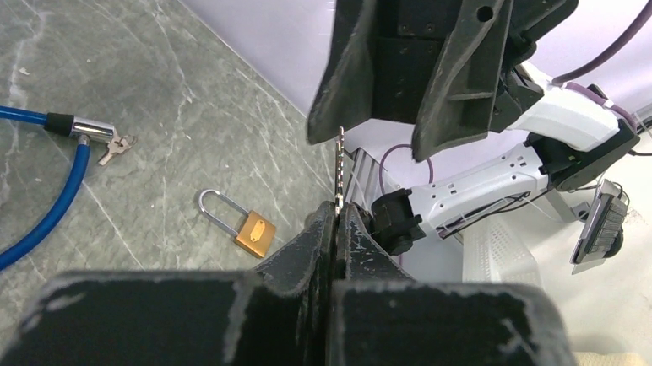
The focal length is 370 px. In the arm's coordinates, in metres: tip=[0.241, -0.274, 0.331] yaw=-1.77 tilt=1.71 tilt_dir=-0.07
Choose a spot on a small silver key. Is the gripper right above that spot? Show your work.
Small silver key: at (121, 144)
Spot straight below the gripper: below the image
Gap right in the image ≈ -0.106 m
Gap up in the image ≈ 0.245 m
Image right, in the arm's axes = (cos(yaw), sin(yaw)) = (cos(-1.77), sin(-1.77)) = (-0.198, -0.980)
Image up, in the arm's axes = (-sin(yaw), cos(yaw)) = (0.980, -0.198)
Move = gap right × image right + gap up × image up = -0.106 × (-0.198, -0.980) + 0.245 × (0.980, -0.198) = (0.261, 0.055) m
New position = tip + move = (0.241, -0.274) + (0.261, 0.055) = (0.502, -0.219) m
Distance to move = √(0.261² + 0.055²) = 0.267 m
Lined up (within 0.02 m)? 0.267 ≥ 0.02, so no
